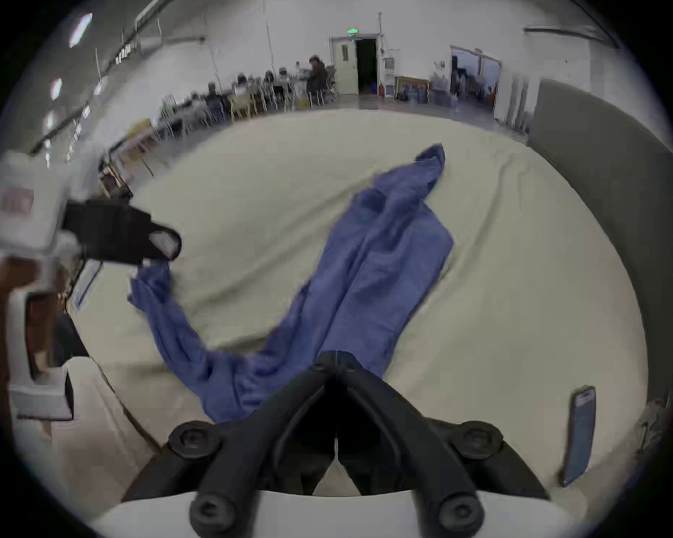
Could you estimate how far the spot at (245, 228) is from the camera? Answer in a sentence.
The distance from the camera to the spot at (245, 228) comes out to 33.4 centimetres.
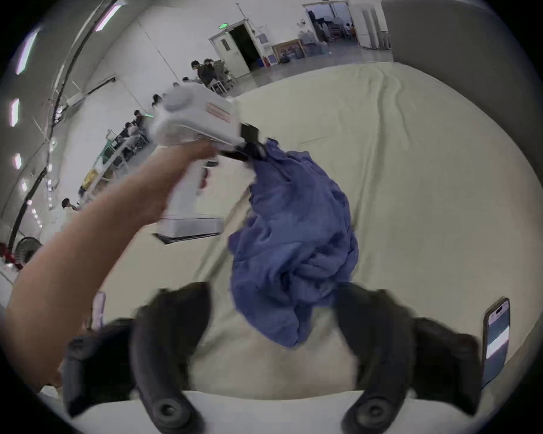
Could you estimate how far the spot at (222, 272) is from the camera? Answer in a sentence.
The distance from the camera to the spot at (222, 272) comes out to 28.5 centimetres.
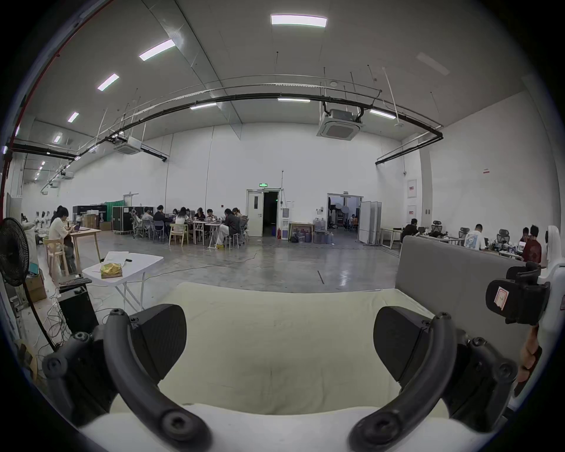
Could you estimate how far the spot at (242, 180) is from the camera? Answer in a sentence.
The distance from the camera to the spot at (242, 180) comes out to 707.3 centimetres.
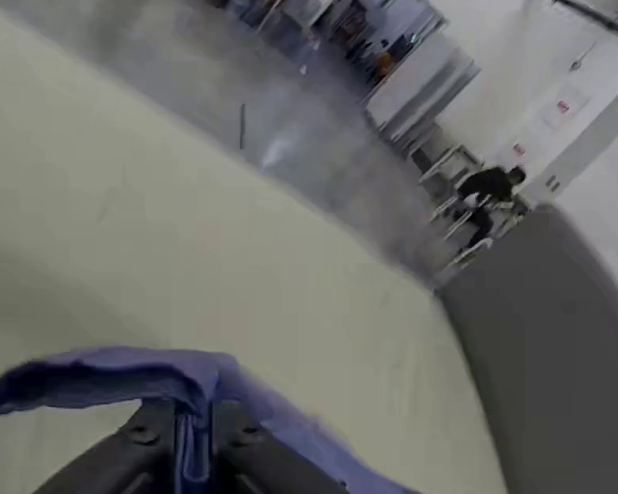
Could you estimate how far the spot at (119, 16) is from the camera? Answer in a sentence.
The distance from the camera to the spot at (119, 16) comes out to 261.2 centimetres.
